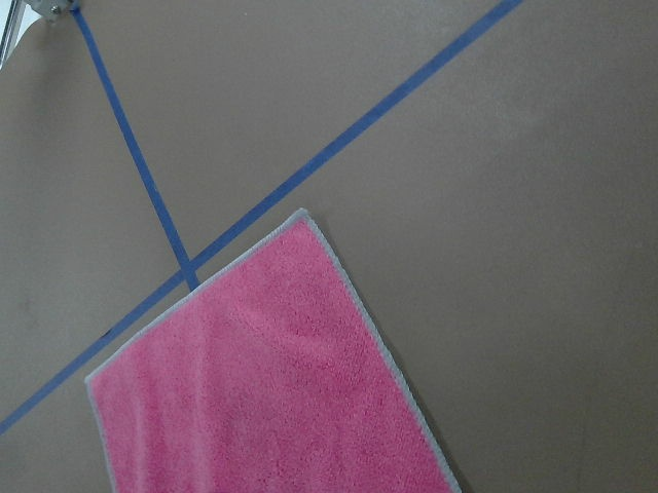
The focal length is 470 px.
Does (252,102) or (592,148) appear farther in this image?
(252,102)

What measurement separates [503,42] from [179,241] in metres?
0.270

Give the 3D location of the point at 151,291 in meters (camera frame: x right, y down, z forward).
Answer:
(-0.142, 0.037, 0.378)

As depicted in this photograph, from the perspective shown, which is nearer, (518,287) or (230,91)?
(518,287)

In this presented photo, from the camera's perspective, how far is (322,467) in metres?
0.279

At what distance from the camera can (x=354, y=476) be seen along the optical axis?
270 mm

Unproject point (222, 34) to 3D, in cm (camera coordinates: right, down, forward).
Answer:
(-9.1, -18.0, 40.5)

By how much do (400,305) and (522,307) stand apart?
0.223ft

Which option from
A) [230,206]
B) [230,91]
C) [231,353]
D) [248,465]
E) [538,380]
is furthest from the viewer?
[230,91]

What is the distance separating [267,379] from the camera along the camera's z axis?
0.310 metres

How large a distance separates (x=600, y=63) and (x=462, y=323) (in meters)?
0.164

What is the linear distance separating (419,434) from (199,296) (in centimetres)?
18.5

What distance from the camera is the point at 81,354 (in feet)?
1.310

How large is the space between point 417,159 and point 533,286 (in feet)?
0.338

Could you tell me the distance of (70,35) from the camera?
51.2 centimetres

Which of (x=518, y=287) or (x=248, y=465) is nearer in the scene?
(x=518, y=287)

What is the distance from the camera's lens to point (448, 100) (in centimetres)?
29.8

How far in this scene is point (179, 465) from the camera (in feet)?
1.072

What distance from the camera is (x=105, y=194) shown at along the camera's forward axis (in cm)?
43.0

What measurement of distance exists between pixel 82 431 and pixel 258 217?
22.7 centimetres

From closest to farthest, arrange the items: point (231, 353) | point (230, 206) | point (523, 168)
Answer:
point (523, 168), point (231, 353), point (230, 206)

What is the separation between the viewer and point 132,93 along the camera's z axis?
443 millimetres

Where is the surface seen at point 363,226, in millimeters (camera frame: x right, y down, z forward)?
(22, -12, 306)
